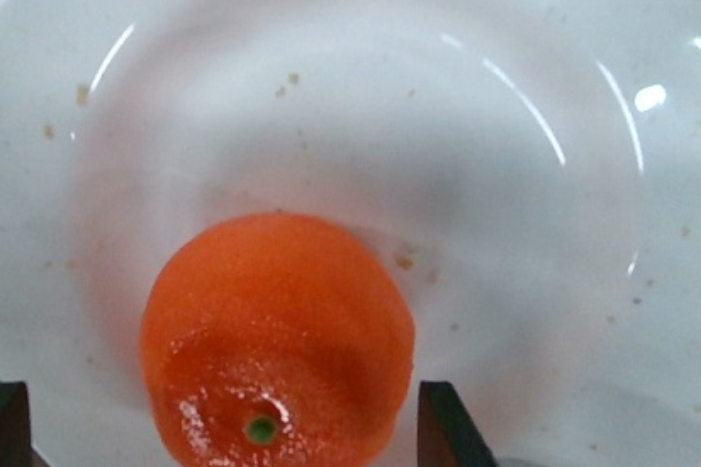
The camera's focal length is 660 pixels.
Is the plate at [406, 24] rightward of where the gripper currently is? Yes or no? Yes
What move in the plane at right angles to the fingers makes the tool tip face the orange head-on? Right: 13mm / up: 21mm
Estimate the vertical offset, in the gripper's frame, from the end-effector axis to the plate. Up: 94mm
